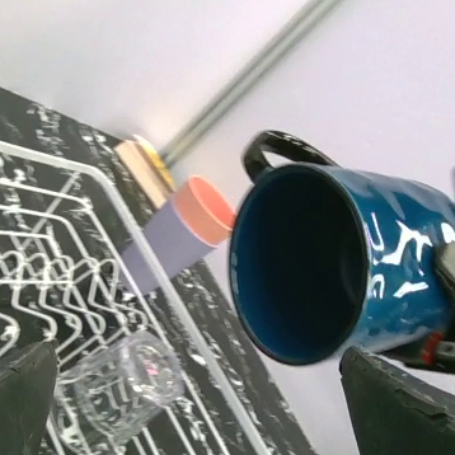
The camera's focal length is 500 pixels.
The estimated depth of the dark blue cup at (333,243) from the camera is 27 centimetres.
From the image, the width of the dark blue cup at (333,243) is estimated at 10 centimetres.
